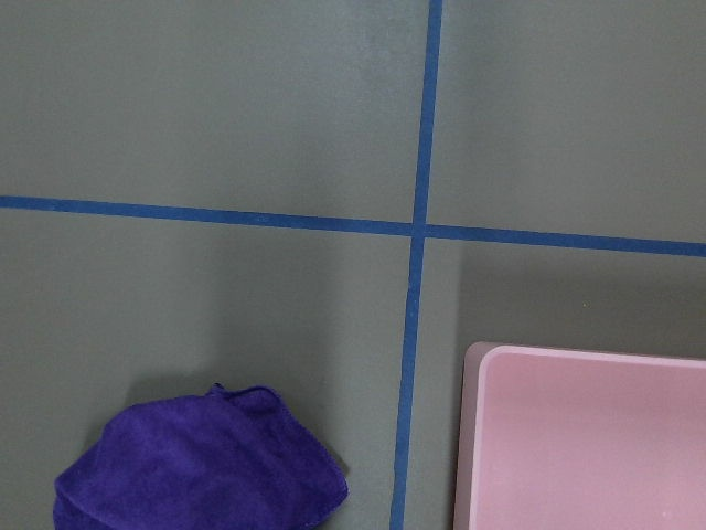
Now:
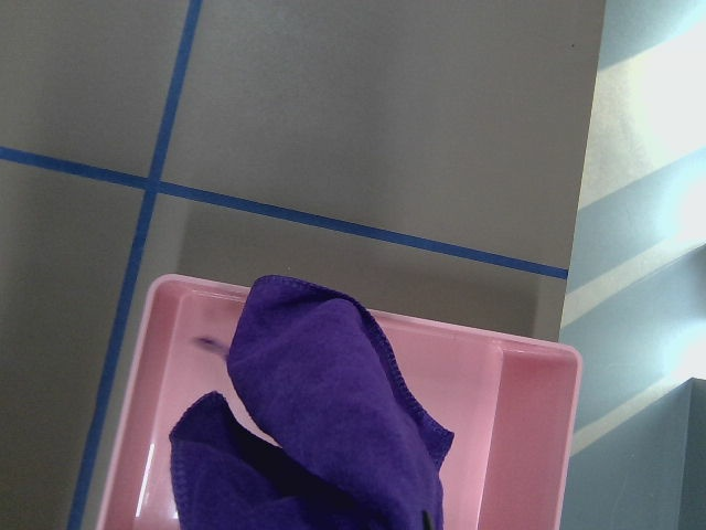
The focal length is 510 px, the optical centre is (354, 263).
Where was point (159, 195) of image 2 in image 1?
[427, 240]
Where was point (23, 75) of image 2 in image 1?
[277, 137]
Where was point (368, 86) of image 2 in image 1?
[652, 68]
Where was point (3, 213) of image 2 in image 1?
[279, 282]
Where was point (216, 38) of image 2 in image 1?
[464, 52]
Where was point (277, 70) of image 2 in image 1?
[537, 73]
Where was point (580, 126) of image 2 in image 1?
out of view
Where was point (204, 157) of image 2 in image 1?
[470, 190]
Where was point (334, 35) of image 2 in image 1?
[600, 16]
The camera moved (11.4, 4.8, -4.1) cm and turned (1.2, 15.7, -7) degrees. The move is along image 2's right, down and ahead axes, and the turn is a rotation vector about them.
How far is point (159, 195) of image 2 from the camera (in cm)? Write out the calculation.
In image 1: (427, 240)
Lens distortion: small
With the camera's turn undone = (427, 240) rotated by (-1.2, -15.7, 7) degrees = (288, 251)
Shift in x = 288 - 159 = 129 px
Pixels from centre = 288 - 354 = -66 px
Depth = (focal length × move right - pixels from centre × move ahead) / shift = (510 × 11.4 - (-66) × (-4.1)) / 129 = (5814 - 270.6) / 129 = 5543.4 / 129 = 43.0 cm
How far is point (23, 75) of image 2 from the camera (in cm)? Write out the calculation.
In image 1: (277, 137)
Lens distortion: small
With the camera's turn undone = (277, 137) rotated by (-1.2, -15.7, 7) degrees = (142, 121)
Shift in x = 142 - 23 = 119 px
Pixels from centre = 142 - 354 = -212 px
Depth = (focal length × move right - pixels from centre × move ahead) / shift = (510 × 11.4 - (-212) × (-4.1)) / 119 = (5814 - 869.2) / 119 = 4944.8 / 119 = 41.6 cm
